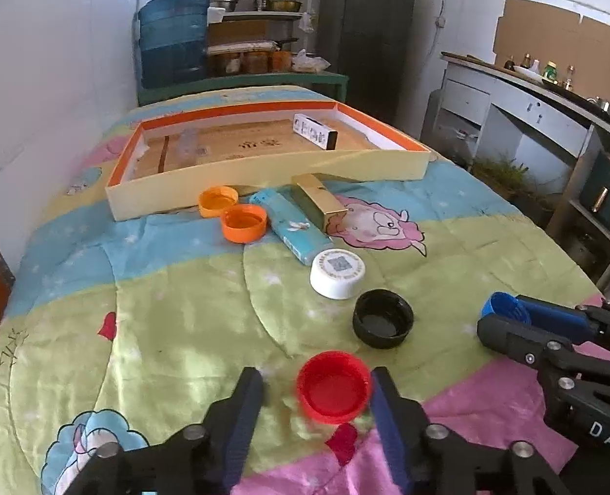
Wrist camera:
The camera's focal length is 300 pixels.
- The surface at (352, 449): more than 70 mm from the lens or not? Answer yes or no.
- Yes.
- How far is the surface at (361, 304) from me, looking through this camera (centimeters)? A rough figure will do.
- Maybe 14 cm.
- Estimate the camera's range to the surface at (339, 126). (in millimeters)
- Approximately 418 mm.
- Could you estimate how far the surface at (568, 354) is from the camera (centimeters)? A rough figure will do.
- Around 8 cm.
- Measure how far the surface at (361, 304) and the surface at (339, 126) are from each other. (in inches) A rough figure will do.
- Roughly 14 in.
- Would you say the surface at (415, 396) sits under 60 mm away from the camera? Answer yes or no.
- No.
